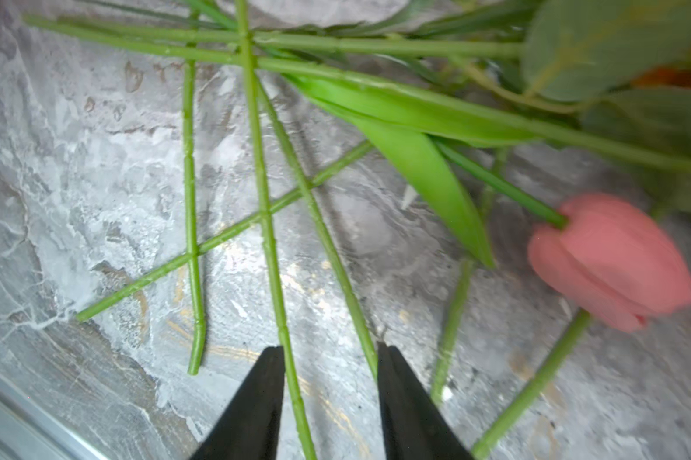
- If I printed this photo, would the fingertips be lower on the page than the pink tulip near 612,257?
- Yes.
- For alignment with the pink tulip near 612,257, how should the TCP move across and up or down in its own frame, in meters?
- The alignment correction needed for the pink tulip near 612,257 in the tool frame is 0.091 m to the right and 0.027 m up.
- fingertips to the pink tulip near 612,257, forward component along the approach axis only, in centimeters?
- The along-axis distance from the fingertips to the pink tulip near 612,257 works out to 1.6 cm.
